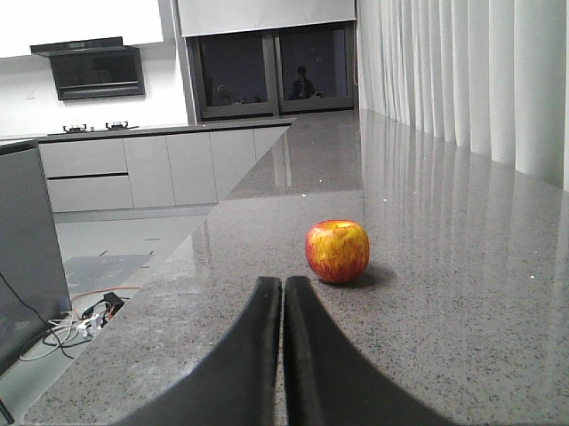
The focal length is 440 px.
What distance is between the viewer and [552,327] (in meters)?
0.373

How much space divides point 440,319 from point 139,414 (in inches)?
15.12

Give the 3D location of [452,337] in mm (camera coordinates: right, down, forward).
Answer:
(141, 116, 370)

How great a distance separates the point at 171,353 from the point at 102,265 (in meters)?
2.983

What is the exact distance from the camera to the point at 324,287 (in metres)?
0.482

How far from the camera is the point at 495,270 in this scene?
1.620 ft

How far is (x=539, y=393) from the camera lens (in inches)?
11.67

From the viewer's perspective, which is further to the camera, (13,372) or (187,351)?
(13,372)

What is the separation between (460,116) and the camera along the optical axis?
139.1 cm

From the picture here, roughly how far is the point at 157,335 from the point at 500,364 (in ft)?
0.960

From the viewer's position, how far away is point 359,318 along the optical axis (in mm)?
413

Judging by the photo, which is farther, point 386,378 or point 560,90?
point 560,90

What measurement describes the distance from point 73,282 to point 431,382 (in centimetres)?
296.1

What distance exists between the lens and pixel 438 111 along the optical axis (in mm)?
1658

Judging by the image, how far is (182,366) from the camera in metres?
0.362

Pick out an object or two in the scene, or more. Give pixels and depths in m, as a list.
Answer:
- apple (337, 251): 0.466 m

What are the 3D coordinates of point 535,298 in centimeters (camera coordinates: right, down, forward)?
(24.2, 9.6, 42.4)

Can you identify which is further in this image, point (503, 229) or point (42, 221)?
point (42, 221)
